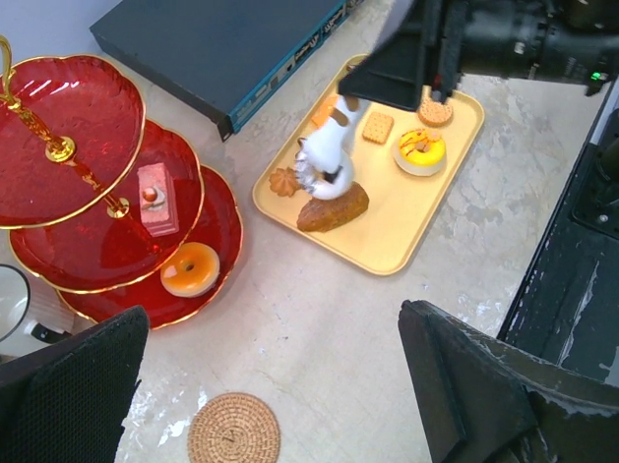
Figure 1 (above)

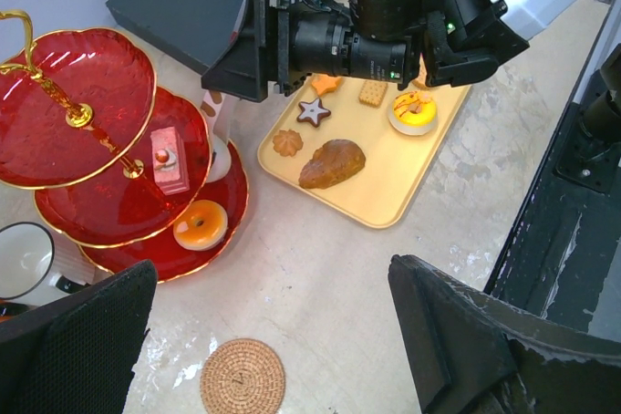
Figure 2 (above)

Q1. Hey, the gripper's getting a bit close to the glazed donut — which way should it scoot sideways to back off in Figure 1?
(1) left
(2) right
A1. 2

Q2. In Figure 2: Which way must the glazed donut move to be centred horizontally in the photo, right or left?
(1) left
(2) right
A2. 2

